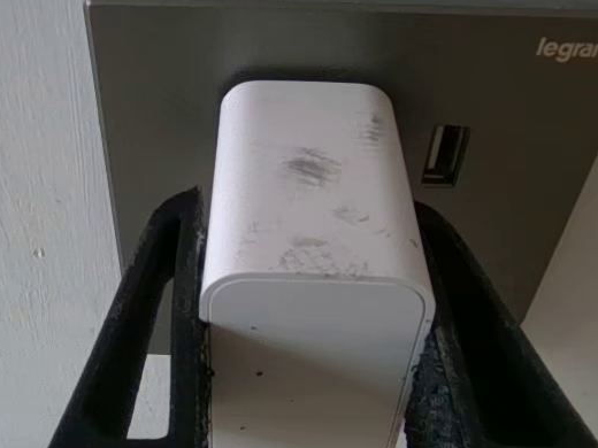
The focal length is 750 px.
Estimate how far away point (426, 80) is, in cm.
11.8
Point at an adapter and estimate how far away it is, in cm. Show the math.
Position in the image: (314, 285)
Endpoints: (202, 318), (434, 305)
Apparent size = √((434 - 202)² + (318 - 305)²) = 232 px
Actual size ≈ 3.0 cm
Distance = focal length × actual size / apparent size = 750 × 3.0 / 232 = 9.7 cm
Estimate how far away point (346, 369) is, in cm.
10.3
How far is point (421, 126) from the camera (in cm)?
12.4
